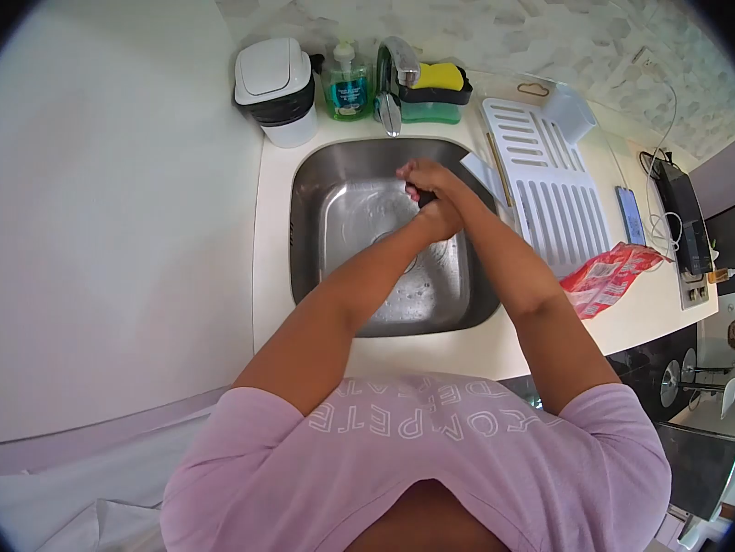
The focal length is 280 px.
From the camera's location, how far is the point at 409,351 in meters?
0.43

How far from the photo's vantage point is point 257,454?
0.14 m

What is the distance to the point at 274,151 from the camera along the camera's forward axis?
20.20 inches

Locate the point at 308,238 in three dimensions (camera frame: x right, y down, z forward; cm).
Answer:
(-13.9, -8.9, 65.1)

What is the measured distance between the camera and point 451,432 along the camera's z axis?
18.5cm

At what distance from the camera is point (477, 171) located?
0.48 m

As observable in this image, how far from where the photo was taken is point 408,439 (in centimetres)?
18.2

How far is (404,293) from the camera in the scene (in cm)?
66.2

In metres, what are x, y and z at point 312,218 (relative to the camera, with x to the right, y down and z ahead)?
(-0.128, -0.135, 0.651)

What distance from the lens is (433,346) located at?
432 mm

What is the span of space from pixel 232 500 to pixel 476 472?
5.85 inches

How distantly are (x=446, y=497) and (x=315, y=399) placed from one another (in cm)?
13.0

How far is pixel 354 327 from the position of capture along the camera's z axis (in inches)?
12.19

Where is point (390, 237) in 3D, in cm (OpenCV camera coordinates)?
(3.1, -5.2, 38.1)
